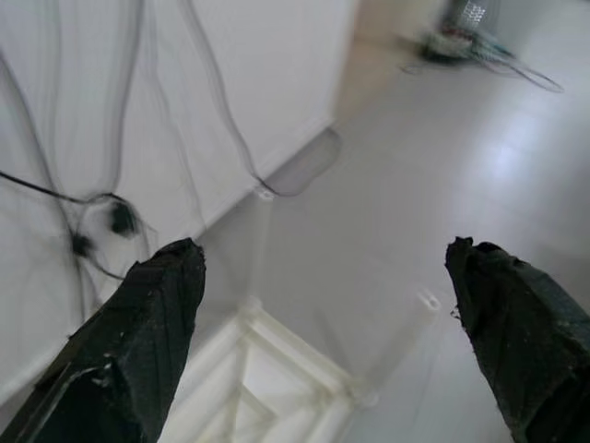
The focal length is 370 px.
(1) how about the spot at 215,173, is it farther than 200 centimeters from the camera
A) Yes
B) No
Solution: B
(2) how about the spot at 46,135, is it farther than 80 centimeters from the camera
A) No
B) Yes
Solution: A
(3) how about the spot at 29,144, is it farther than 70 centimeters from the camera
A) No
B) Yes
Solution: A
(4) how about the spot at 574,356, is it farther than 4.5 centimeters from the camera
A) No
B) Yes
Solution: B
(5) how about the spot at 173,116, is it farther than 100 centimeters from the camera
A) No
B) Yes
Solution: A
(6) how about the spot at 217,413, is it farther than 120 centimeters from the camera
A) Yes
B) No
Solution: B
